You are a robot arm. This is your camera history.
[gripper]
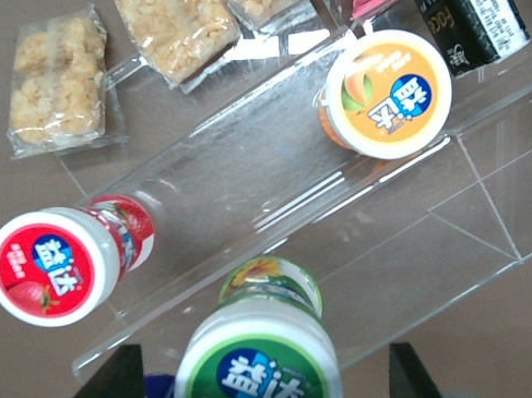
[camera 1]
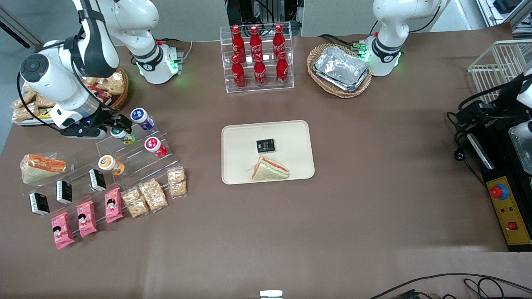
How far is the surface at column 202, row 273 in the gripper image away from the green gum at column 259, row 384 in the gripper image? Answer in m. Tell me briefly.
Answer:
roughly 0.232 m
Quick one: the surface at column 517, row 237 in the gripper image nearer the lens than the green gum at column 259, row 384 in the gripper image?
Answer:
No.
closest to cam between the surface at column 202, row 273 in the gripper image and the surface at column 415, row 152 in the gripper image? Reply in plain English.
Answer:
The surface at column 415, row 152 in the gripper image, it seems.
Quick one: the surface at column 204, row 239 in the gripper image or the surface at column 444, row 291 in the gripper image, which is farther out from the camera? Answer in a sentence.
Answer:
My answer is the surface at column 204, row 239 in the gripper image.
